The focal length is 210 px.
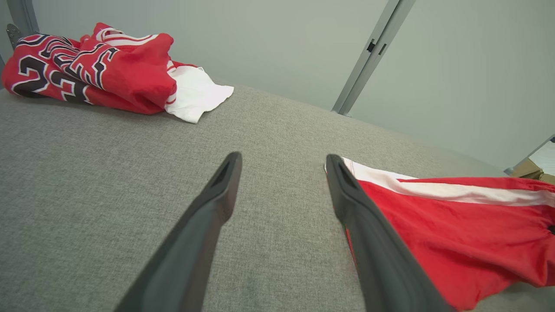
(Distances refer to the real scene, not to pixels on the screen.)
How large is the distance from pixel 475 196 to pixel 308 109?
0.292 m

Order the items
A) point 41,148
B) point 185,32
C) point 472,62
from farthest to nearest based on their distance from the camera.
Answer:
point 472,62 → point 185,32 → point 41,148

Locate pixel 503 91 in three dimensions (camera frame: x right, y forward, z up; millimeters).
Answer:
(809, 706, 209)

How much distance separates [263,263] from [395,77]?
74.3 centimetres

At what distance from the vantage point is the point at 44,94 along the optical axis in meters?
0.209

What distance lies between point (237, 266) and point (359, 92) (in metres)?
0.712

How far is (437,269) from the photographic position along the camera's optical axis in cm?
20.2

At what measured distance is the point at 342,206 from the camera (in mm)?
87

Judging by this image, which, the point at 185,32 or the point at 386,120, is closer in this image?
the point at 185,32

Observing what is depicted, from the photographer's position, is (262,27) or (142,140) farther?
(262,27)

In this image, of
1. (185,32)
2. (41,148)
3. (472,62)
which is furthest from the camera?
(472,62)

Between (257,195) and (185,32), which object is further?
(185,32)

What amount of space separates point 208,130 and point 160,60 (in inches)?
4.46

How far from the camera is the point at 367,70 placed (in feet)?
2.224

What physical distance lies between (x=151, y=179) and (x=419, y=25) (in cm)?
76.9

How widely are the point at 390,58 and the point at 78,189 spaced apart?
781mm

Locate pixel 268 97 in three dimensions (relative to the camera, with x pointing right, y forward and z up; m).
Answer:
(-0.014, 0.391, 0.097)

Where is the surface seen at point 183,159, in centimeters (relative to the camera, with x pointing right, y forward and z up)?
(-9.5, 21.6, -1.0)

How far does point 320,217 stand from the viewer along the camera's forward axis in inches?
8.36

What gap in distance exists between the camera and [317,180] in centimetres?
25.1

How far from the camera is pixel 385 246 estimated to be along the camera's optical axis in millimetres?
65

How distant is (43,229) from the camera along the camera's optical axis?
5.34 inches

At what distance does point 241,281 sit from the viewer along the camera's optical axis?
154mm
